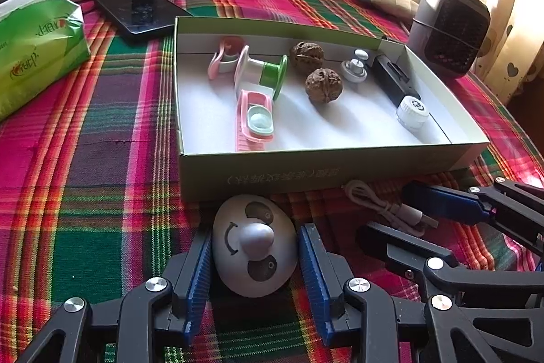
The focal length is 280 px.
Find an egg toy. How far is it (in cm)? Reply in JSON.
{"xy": [255, 244], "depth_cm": 10.4}
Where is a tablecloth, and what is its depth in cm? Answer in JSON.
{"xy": [30, 215], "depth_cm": 11.1}
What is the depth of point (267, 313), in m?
0.11
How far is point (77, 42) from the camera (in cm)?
17.2
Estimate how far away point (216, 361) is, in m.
0.09
